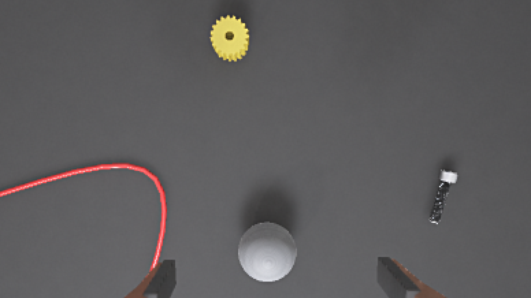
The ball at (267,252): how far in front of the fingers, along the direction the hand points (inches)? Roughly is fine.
3 in
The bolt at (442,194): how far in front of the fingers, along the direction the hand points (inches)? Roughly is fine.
4 in
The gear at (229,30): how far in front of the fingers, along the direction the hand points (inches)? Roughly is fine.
4 in
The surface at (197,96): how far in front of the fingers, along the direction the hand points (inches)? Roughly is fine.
4 in
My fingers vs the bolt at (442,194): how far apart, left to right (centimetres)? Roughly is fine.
13 cm to the right
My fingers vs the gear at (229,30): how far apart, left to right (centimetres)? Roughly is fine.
3 cm to the left
